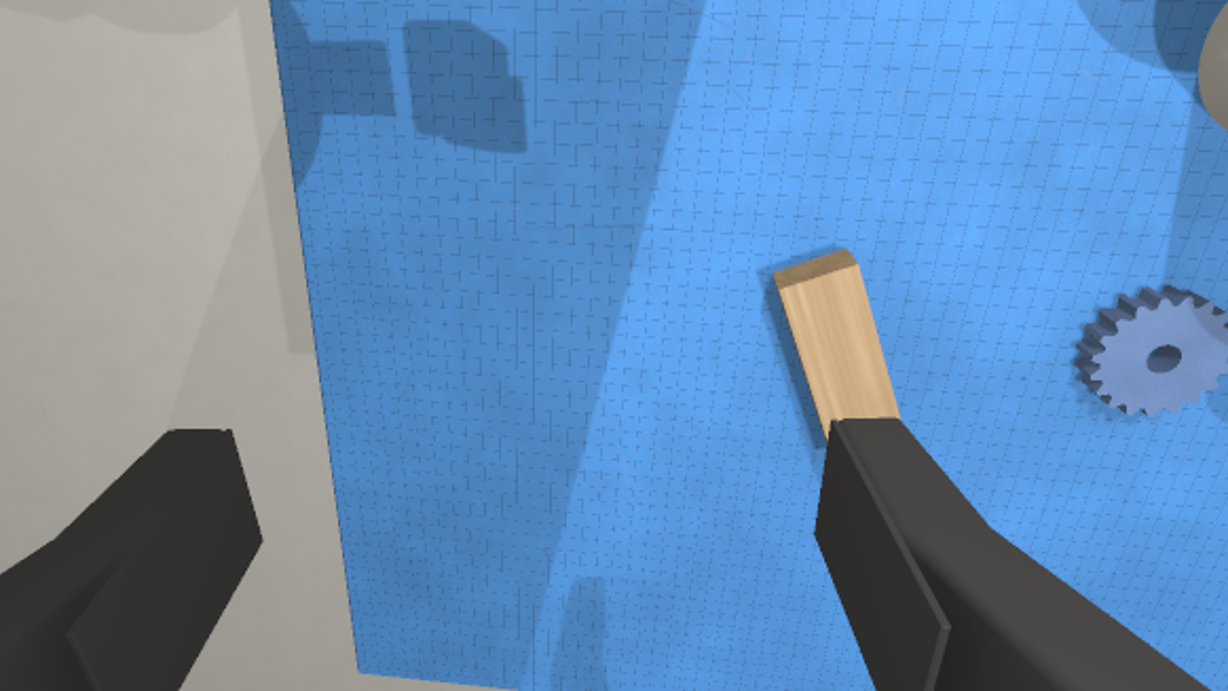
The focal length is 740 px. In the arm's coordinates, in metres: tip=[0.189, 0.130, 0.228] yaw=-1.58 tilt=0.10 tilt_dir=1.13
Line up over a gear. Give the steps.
Gear: at (1174, 366)
Going straight down, the gripper lands at: (611, 183)
Offset right in the picture ≈ 0.219 m
Offset up in the picture ≈ -0.070 m
Picture right, in the arm's axes = (cos(yaw), sin(yaw)) = (cos(-1.58), sin(-1.58)) = (-0.009, -1.000)
Picture up, in the arm's axes = (-sin(yaw), cos(yaw)) = (1.000, -0.009)
Move = offset right × picture right + offset up × picture up = 0.219 × (-0.009, -1.000) + (-0.070) × (1.000, -0.009) = (-0.072, -0.218) m
Target = tip + move = (0.189, 0.130) + (-0.072, -0.218) = (0.117, -0.088) m
Length of the move = √((-0.072)² + (-0.218)²) = 0.230 m
Lined up before the move (within 0.02 m)? 0.230 ≥ 0.02, so no
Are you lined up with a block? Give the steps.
Block: at (835, 339)
Going straight down, the gripper lands at: (611, 183)
Offset right in the picture ≈ 0.089 m
Offset up in the picture ≈ -0.056 m
Picture right, in the arm's axes = (cos(yaw), sin(yaw)) = (cos(-1.58), sin(-1.58)) = (-0.009, -1.000)
Picture up, in the arm's axes = (-sin(yaw), cos(yaw)) = (1.000, -0.009)
Move = offset right × picture right + offset up × picture up = 0.089 × (-0.009, -1.000) + (-0.056) × (1.000, -0.009) = (-0.057, -0.088) m
Target = tip + move = (0.189, 0.130) + (-0.057, -0.088) = (0.132, 0.042) m
Length of the move = √((-0.057)² + (-0.088)²) = 0.105 m
Lined up (within 0.02 m)? 0.105 ≥ 0.02, so no
